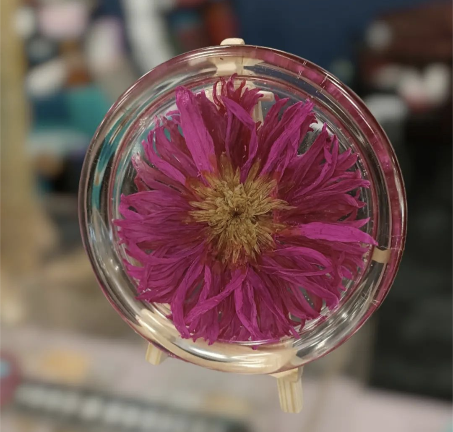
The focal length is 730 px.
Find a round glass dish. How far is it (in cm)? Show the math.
Location: (283, 84)
Edges: (100, 126), (394, 276)
Apparent size = sqrt((394 - 100)^2 + (276 - 126)^2) = 330 px
True size: about 9.7 cm
Depth = focal length * true size / apparent size = 730 * 9.7 / 330 = 21.5 cm
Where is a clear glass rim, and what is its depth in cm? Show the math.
Location: (289, 346)
Edges: (214, 367), (300, 58)
Apparent size = sqrt((300 - 214)^2 + (367 - 58)^2) = 321 px
True size: about 9.4 cm
Depth = focal length * true size / apparent size = 730 * 9.4 / 321 = 21.4 cm
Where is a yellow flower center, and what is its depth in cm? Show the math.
Location: (238, 212)
Edges: (221, 158), (253, 259)
Apparent size = sqrt((253 - 221)^2 + (259 - 158)^2) = 106 px
True size: about 3.0 cm
Depth = focal length * true size / apparent size = 730 * 3.0 / 106 = 20.7 cm
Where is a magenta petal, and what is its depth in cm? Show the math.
Location: (196, 131)
Edges: (180, 87), (209, 171)
Apparent size = sqrt((209 - 180)^2 + (171 - 87)^2) = 89 px
True size: about 2.4 cm
Depth = focal length * true size / apparent size = 730 * 2.4 / 89 = 19.7 cm
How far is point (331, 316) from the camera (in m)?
0.220
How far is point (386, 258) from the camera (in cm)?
21.2
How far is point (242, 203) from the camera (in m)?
0.207
